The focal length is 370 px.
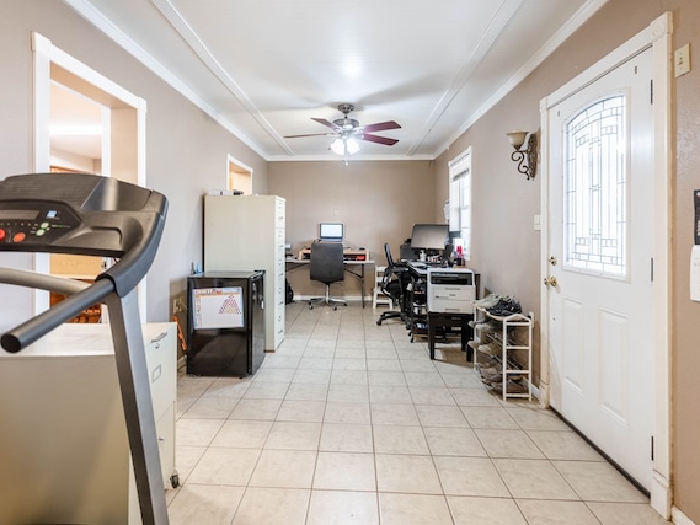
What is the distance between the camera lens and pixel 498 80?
330cm

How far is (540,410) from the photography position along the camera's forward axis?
263cm

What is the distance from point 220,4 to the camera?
2.17m

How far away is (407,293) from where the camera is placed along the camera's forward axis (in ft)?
16.4

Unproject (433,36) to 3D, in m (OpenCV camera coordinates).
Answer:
(0.58, -1.58, 2.58)

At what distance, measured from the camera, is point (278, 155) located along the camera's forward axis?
256 inches

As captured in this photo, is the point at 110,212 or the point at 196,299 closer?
the point at 110,212

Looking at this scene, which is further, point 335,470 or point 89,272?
point 89,272

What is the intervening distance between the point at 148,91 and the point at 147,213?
2518 mm

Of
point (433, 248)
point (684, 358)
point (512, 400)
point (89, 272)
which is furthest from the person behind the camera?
point (433, 248)

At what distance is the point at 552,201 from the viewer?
2566 mm

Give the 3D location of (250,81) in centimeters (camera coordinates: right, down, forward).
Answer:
(-91, -164, 330)

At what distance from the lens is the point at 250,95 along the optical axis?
363cm

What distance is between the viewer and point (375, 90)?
11.6 ft

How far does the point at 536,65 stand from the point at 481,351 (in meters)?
2.23

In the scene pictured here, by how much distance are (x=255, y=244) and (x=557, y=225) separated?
269 cm

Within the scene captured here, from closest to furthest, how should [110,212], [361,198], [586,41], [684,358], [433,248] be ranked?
1. [110,212]
2. [684,358]
3. [586,41]
4. [433,248]
5. [361,198]

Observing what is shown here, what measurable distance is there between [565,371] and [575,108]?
168 cm

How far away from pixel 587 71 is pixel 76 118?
4.70 m

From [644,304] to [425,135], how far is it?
3970mm

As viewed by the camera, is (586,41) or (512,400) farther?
(512,400)

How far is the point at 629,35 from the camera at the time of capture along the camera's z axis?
73.3 inches

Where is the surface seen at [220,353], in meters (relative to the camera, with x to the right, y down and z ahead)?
(-1.12, 0.79, 3.14)
